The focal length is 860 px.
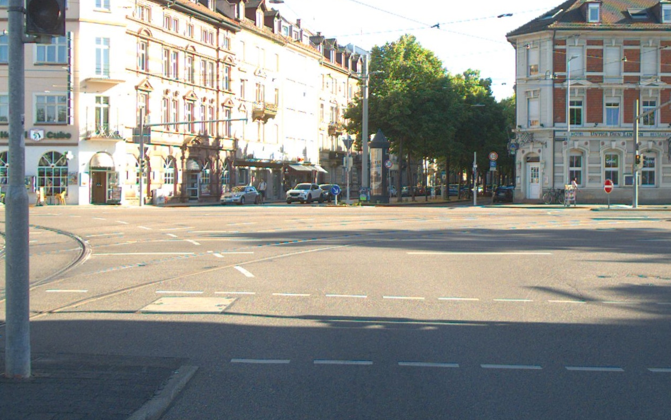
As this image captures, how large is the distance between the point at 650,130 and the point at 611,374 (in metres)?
53.9

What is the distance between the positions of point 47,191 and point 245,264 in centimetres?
4740

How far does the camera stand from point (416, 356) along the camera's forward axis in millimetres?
7310

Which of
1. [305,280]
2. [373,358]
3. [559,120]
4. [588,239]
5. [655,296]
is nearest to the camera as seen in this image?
[373,358]

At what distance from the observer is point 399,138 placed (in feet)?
245

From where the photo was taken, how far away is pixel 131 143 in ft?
198

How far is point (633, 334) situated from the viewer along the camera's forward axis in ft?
27.8

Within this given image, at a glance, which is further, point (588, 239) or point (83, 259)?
point (588, 239)

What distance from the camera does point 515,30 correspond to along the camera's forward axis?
5933cm

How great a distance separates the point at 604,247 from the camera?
715 inches

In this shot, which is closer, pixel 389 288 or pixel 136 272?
pixel 389 288

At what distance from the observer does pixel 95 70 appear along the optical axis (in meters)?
58.0

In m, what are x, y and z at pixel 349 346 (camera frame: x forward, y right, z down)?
(7.75, 0.13, 1.16)

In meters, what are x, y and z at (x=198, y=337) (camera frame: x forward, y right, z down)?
(7.83, -1.22, 1.09)

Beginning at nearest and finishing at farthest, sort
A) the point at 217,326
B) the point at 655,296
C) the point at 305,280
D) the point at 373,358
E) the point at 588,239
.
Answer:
the point at 373,358 → the point at 217,326 → the point at 655,296 → the point at 305,280 → the point at 588,239

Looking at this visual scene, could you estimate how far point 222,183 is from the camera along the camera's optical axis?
243ft

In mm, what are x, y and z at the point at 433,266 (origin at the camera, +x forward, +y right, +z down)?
(14355, 1636, 897)

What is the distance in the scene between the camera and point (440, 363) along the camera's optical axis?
7106 mm

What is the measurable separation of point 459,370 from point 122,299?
4.77m

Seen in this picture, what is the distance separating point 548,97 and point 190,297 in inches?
1972

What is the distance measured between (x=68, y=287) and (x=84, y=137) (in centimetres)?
4867

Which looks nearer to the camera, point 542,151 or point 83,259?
point 83,259

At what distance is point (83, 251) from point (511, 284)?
884 cm
